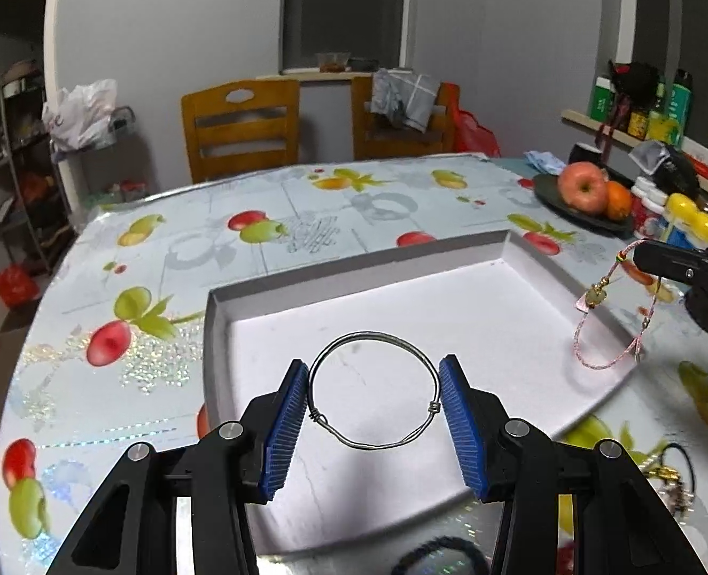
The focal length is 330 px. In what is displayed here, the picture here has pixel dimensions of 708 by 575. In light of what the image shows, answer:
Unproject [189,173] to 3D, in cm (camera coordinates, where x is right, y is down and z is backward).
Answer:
(-65.3, -44.1, -112.8)

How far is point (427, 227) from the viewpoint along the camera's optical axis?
0.39m

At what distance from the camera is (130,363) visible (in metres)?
0.22

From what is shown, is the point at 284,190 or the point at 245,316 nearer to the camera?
the point at 245,316

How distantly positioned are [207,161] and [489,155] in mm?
1022

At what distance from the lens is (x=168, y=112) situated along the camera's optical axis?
0.95 m

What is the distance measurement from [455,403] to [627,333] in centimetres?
21.3

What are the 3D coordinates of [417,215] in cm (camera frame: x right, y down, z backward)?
(8.2, -9.4, -41.7)

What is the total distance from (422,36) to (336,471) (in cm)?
149.2

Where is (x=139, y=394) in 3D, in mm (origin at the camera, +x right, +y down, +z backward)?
(-162, 79, -200)

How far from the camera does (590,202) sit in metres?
0.38

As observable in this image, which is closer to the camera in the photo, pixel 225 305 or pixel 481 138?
pixel 225 305

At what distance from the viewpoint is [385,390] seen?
0.21 metres

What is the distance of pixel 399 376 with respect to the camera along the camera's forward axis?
0.721 feet

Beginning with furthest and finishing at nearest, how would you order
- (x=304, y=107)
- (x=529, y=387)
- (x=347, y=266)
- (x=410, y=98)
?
1. (x=304, y=107)
2. (x=410, y=98)
3. (x=347, y=266)
4. (x=529, y=387)

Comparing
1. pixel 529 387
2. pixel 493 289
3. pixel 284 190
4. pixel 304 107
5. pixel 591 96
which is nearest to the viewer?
pixel 529 387

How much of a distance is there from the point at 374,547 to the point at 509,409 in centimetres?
12.6

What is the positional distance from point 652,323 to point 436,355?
0.884 feet

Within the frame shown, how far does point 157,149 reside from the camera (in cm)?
101.8

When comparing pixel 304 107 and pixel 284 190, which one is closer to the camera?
pixel 284 190

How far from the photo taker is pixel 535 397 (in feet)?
0.66

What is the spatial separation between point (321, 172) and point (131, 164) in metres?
0.99

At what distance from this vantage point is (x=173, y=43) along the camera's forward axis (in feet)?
2.60
